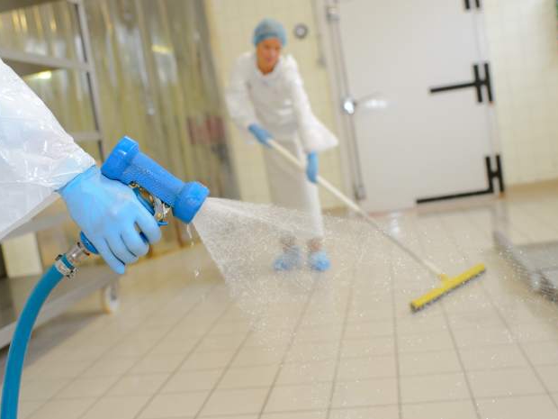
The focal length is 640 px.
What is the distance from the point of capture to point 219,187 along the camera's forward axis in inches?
212

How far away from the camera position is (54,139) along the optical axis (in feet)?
3.35

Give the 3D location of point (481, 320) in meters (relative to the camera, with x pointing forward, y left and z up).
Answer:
(2.24, -0.71, -0.39)

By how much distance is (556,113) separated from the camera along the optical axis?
5.15 m

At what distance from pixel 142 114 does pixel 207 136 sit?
1.96 ft

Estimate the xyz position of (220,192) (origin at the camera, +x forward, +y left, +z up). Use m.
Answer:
(5.39, 0.50, 0.14)

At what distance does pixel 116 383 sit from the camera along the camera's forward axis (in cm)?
229

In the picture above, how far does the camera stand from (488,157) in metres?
5.24

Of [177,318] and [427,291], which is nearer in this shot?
[427,291]

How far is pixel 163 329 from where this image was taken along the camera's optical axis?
2.89 meters

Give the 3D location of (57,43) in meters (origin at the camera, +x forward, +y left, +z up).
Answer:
(4.64, 1.63, 1.21)

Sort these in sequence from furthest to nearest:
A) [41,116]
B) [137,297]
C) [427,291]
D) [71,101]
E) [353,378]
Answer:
1. [71,101]
2. [137,297]
3. [427,291]
4. [353,378]
5. [41,116]

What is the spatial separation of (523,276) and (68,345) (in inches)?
77.2

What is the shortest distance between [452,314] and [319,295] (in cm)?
56

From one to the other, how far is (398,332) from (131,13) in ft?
12.2

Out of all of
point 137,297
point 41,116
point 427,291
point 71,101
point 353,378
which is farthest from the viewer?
point 71,101

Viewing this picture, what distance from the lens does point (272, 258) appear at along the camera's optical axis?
141 cm

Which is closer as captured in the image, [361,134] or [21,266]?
[21,266]

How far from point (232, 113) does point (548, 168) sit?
2.91m

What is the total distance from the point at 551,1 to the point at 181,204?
4.92m

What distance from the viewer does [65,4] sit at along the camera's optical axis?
4448mm

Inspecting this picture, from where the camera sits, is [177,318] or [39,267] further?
[39,267]

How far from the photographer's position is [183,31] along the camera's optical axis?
519cm
